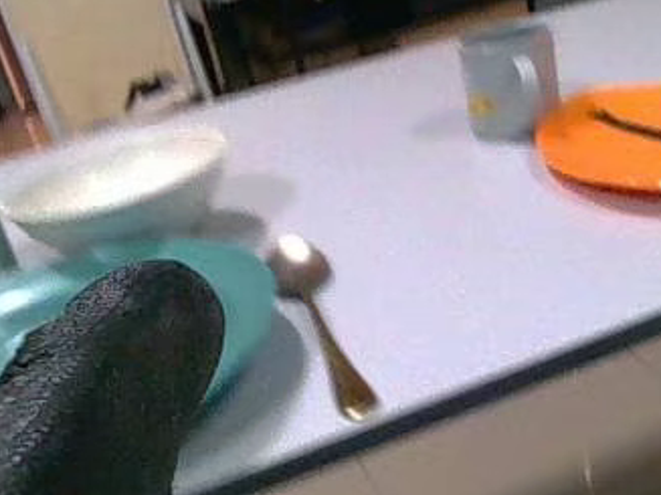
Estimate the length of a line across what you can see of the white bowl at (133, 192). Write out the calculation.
Physical size ≈ 12.7 cm
Edges: (13, 221), (218, 173)
Size in pixels = √((218 - 13)² + (221 - 173)²) = 211 px
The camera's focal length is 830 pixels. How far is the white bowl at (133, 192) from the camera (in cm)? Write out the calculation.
Distance = focal length × physical size / size in pixels = 830 × 12.7 / 211 = 50.0 cm
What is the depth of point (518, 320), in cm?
40.7
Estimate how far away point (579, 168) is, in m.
0.543
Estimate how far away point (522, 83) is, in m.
0.608
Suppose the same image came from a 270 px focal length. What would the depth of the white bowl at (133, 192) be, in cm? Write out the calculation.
Distance = focal length × physical size / size in pixels = 270 × 12.7 / 211 = 16.3 cm
